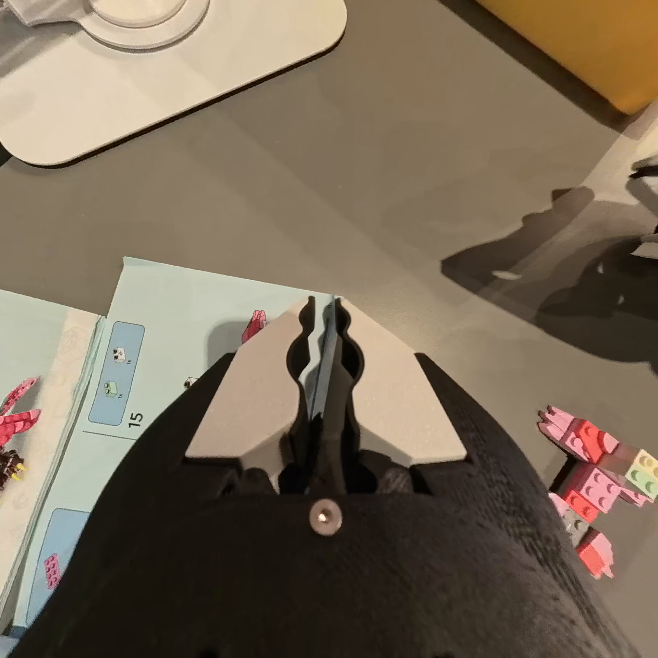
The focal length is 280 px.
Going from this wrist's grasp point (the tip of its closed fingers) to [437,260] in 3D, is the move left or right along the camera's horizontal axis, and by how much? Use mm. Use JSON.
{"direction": "right", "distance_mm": 64}

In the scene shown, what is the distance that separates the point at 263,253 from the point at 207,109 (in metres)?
0.10

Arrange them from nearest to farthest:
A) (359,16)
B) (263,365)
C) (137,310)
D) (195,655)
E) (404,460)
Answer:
(195,655) → (404,460) → (263,365) → (137,310) → (359,16)

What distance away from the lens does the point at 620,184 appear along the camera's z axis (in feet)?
0.57

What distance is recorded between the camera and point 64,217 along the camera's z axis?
0.523ft

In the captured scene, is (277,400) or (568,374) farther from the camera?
(568,374)

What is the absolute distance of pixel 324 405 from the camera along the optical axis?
5.96 inches

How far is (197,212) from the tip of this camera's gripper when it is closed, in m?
0.10

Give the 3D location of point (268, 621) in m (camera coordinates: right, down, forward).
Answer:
(-0.009, 0.041, 0.039)

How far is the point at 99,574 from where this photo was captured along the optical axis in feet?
0.15

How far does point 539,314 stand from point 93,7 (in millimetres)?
321

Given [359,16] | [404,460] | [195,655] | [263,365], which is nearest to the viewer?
[195,655]

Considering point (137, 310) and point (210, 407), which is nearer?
point (210, 407)

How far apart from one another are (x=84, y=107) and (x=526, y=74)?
27.9 cm

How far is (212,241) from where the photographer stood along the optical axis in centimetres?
16.1

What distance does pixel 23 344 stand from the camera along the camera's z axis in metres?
0.15

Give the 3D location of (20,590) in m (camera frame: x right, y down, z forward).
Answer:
(-0.149, 0.126, 0.133)

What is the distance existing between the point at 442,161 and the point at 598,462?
0.613 ft

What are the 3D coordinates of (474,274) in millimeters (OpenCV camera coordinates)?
(87, -33, 164)

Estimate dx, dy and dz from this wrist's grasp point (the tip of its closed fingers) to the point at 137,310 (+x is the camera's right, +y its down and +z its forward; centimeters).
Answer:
(-10.7, 0.5, 0.1)

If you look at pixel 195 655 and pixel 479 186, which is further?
pixel 479 186

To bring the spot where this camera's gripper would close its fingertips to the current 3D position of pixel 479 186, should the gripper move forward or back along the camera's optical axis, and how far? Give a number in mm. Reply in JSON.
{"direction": "forward", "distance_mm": 19}

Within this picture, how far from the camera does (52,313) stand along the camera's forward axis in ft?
0.49

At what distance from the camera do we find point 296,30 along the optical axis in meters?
0.18

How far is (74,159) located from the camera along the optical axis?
0.538 ft

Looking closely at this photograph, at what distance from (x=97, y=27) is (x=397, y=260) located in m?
0.23

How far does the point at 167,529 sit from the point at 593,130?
290 millimetres
